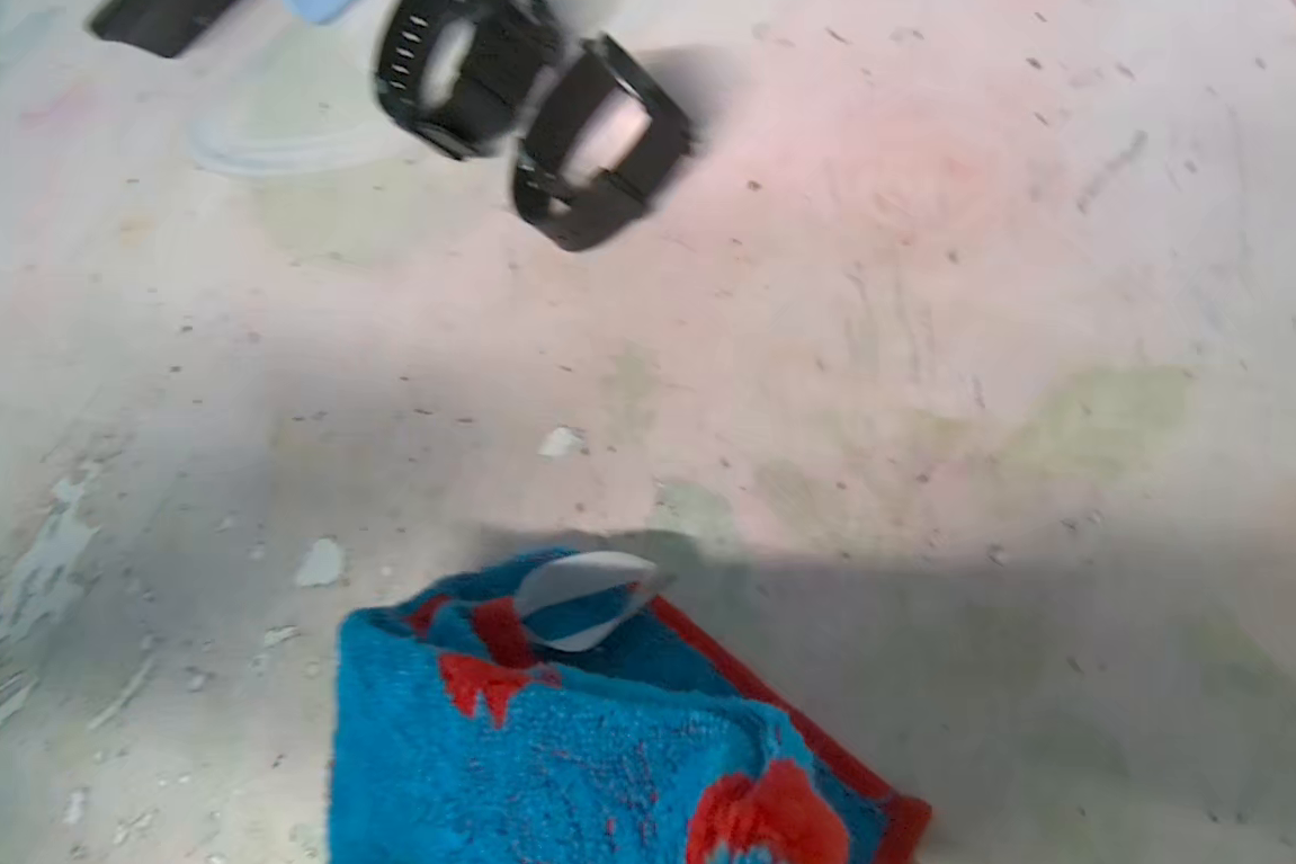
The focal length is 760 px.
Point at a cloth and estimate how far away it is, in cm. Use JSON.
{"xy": [564, 802], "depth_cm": 16.3}
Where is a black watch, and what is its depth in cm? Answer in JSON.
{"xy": [579, 215], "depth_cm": 26.2}
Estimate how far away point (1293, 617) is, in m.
0.180
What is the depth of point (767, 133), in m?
0.270
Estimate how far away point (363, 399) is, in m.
0.294
